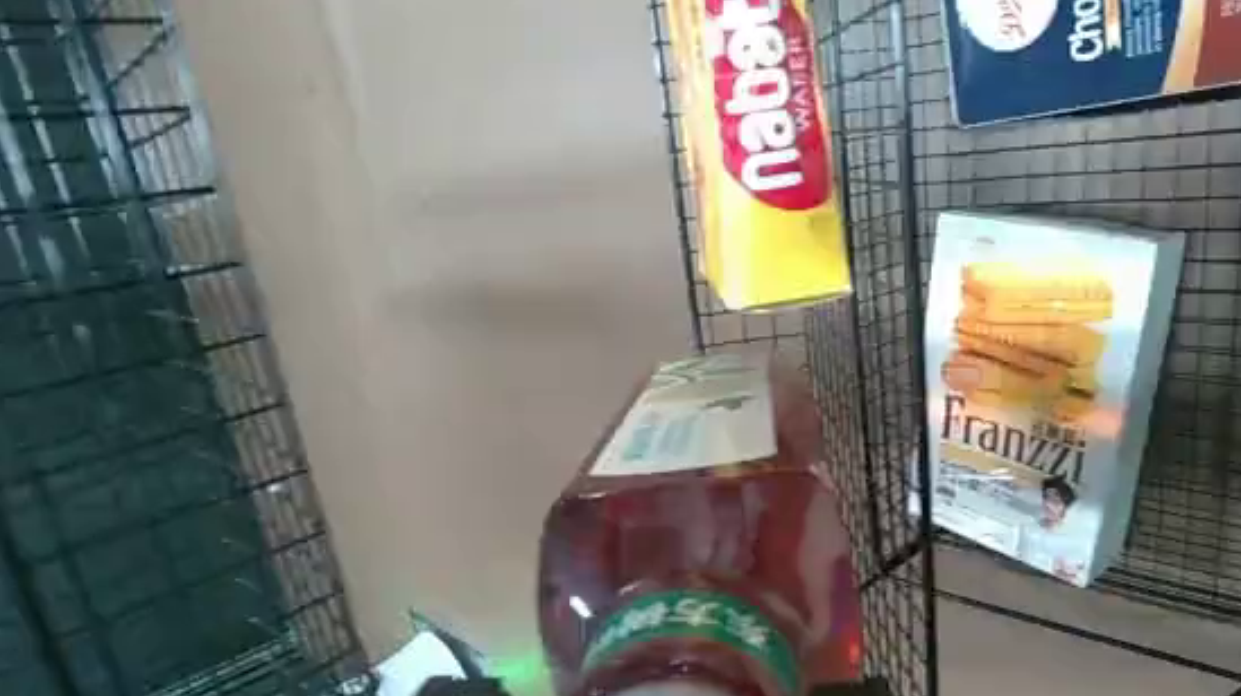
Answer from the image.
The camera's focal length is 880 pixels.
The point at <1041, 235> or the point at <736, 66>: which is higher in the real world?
The point at <736, 66>.
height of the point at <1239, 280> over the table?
About 0 millimetres.
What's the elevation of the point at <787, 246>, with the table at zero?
About 210 millimetres.
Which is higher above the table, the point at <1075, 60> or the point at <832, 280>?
The point at <832, 280>.
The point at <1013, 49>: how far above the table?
About 57 millimetres.
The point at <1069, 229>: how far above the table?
About 42 millimetres.
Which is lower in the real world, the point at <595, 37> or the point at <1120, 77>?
The point at <595, 37>.
